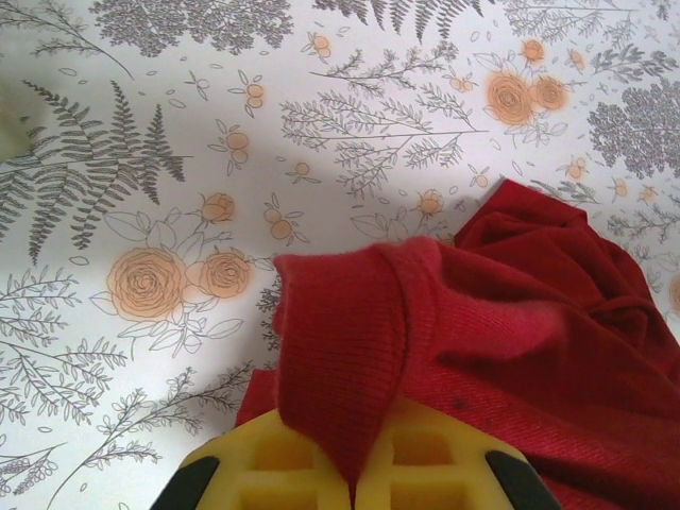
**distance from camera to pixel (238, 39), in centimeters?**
26.7 centimeters, roughly.

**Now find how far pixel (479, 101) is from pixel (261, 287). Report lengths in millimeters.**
Estimated: 216 millimeters.

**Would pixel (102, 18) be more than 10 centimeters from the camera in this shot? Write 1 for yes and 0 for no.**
1

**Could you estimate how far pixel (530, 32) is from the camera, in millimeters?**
Looks like 343 millimeters.

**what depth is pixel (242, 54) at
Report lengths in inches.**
Approximately 10.5 inches.

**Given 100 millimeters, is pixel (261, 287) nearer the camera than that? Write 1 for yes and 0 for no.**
0

